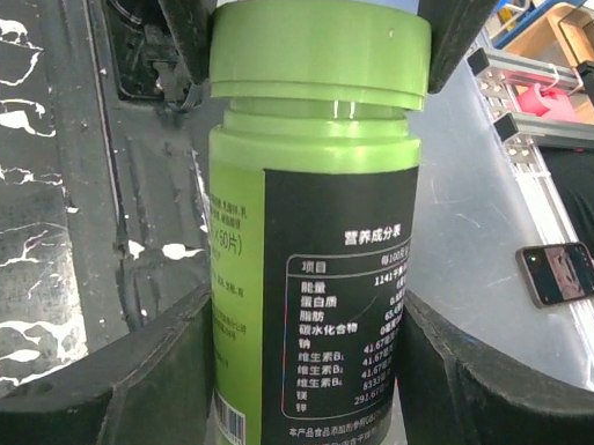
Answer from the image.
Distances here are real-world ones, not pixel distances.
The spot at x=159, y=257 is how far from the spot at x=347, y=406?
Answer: approx. 27.6 cm
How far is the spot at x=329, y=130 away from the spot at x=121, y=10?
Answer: approx. 39.5 cm
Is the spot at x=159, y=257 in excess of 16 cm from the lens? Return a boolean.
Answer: true
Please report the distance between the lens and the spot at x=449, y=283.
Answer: approx. 50.5 cm
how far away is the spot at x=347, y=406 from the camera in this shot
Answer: approx. 11.5 cm
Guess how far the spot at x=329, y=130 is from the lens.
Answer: approx. 9.6 cm
